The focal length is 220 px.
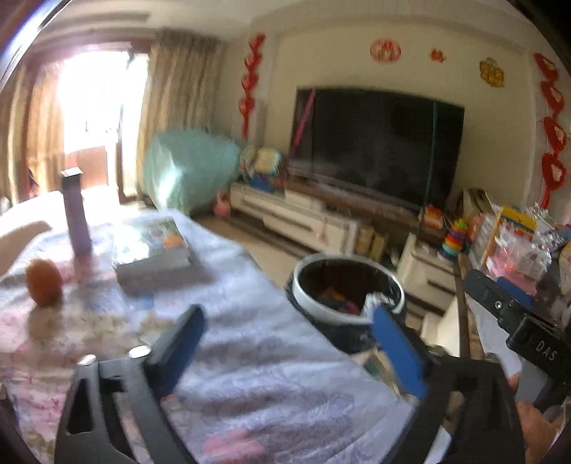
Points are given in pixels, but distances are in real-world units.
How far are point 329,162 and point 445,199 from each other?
821mm

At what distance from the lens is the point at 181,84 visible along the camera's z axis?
72.16 inches

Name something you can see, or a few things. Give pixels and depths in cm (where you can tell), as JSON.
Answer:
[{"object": "purple bottle", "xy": [76, 214]}, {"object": "orange", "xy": [44, 282]}, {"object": "trash bin", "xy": [347, 298]}, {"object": "table", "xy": [250, 357], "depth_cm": 24.0}]

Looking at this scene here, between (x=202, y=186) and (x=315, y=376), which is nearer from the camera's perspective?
(x=315, y=376)

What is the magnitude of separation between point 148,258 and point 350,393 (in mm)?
397

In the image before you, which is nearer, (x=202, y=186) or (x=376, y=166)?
(x=376, y=166)

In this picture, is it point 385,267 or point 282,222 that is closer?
point 385,267

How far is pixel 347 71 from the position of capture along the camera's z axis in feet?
4.136

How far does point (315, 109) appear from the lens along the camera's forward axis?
4.537 ft

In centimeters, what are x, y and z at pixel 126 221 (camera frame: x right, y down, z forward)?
(-49.1, -7.3, 54.1)

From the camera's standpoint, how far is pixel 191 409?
163 mm

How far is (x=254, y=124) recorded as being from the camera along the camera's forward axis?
1.894 m

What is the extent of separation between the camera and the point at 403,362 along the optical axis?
0.243 feet

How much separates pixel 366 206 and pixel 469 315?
3.033 ft

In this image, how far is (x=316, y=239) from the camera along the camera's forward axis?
145.1 centimetres

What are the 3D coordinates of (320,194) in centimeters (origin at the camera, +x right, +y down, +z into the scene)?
(19.9, -32.1, 137.3)

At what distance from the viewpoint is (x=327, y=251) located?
1.414m

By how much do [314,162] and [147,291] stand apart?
146.9 cm
